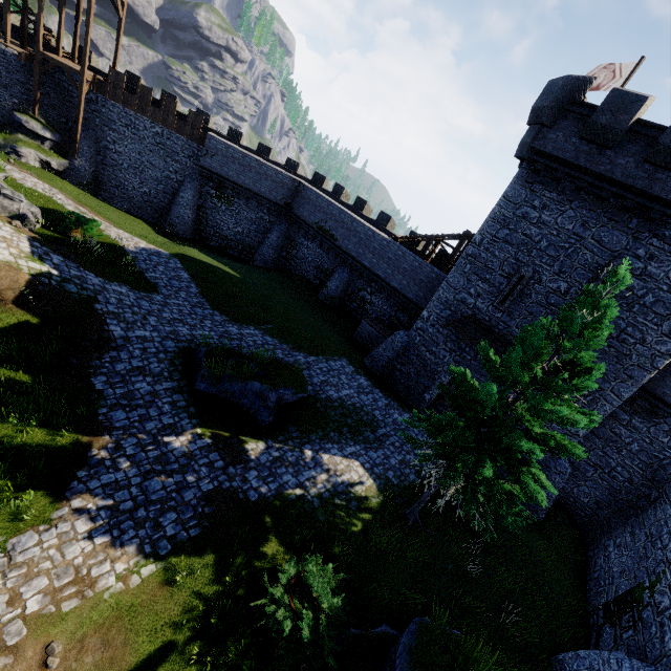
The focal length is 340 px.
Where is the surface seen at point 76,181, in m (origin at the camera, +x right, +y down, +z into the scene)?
(-21.35, -12.64, 27.61)

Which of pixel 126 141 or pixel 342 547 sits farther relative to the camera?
pixel 126 141

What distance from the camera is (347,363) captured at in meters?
20.5

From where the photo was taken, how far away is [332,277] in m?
27.2

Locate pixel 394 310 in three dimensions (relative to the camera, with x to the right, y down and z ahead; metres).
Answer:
(4.42, -1.84, 25.05)

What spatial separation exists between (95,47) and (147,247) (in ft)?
320

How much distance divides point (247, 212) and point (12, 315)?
73.0ft

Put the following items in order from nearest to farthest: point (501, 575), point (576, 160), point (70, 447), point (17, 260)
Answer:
point (70, 447)
point (17, 260)
point (501, 575)
point (576, 160)

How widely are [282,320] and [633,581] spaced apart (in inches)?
789

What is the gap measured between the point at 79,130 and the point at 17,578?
3152 cm

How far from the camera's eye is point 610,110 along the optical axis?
13.4m

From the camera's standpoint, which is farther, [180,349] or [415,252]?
[415,252]

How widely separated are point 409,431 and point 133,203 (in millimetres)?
30219

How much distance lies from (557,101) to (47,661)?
23.6m

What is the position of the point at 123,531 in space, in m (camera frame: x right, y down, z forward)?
(-5.34, 4.92, 8.44)

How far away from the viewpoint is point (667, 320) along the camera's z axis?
44.6 ft

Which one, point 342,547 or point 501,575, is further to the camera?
point 501,575

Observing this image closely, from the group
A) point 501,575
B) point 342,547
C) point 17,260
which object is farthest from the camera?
point 501,575

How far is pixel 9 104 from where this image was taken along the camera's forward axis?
24984 millimetres

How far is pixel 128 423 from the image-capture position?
1083 centimetres

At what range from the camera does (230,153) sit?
27844 millimetres

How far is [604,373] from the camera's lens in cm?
1497

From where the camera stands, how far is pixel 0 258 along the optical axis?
11352 millimetres
